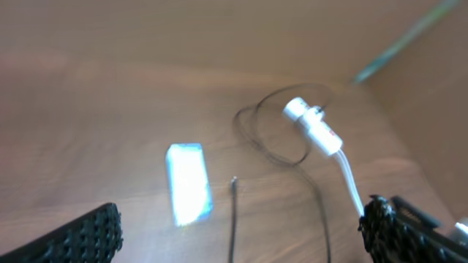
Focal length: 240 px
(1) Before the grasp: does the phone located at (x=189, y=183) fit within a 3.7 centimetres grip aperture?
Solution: No
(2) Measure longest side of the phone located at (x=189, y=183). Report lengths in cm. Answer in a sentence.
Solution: Tip to tip, the phone located at (x=189, y=183) measures about 17.5 centimetres.
